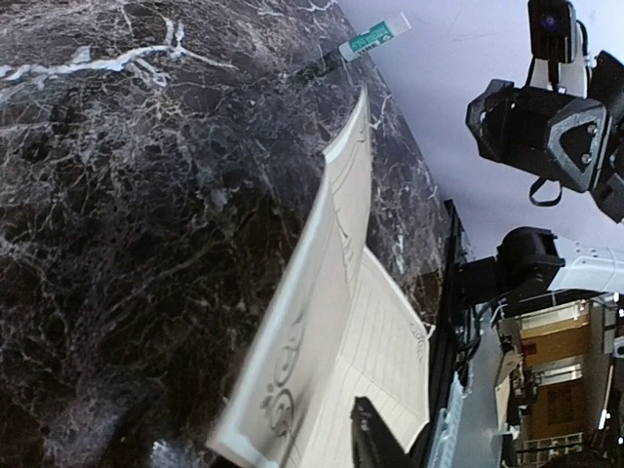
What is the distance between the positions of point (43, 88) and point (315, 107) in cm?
20.7

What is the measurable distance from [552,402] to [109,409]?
604.1cm

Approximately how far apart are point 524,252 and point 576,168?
0.760 ft

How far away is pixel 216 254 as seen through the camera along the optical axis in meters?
0.147

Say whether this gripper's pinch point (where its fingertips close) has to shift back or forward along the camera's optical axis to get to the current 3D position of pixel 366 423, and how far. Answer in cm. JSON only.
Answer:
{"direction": "back", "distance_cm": 1.7}

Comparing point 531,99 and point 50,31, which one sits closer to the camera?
point 50,31

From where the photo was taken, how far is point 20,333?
0.244ft

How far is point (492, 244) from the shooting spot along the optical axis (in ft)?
2.035

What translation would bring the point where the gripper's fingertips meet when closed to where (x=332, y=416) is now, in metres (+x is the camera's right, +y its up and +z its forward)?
(0.014, -0.051, 0.081)

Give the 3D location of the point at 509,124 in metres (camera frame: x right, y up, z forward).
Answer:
(0.156, 0.084, 0.211)

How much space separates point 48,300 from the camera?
85mm

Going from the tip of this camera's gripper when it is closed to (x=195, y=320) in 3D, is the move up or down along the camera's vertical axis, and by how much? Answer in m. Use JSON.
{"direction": "up", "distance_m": 0.020}

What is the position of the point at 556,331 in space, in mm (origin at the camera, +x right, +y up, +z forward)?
(4020, -1536, 4126)

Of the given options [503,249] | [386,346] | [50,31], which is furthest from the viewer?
[503,249]

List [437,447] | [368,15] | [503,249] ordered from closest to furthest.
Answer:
1. [437,447]
2. [503,249]
3. [368,15]

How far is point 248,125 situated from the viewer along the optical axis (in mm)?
189

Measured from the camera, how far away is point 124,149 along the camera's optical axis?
0.121 meters

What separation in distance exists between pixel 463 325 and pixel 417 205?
0.564 feet

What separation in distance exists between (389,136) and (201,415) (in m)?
0.373

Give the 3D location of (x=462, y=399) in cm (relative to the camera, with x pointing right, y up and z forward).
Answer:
(20.7, -21.4, 36.8)

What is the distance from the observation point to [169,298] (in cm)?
12.2

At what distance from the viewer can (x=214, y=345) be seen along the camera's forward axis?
0.433 ft

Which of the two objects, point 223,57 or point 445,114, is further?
point 445,114

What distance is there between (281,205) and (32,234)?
0.133 m

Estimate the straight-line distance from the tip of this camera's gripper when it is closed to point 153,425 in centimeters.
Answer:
5.9

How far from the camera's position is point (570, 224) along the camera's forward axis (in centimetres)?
52.1

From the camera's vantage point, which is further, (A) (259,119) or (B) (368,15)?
(B) (368,15)
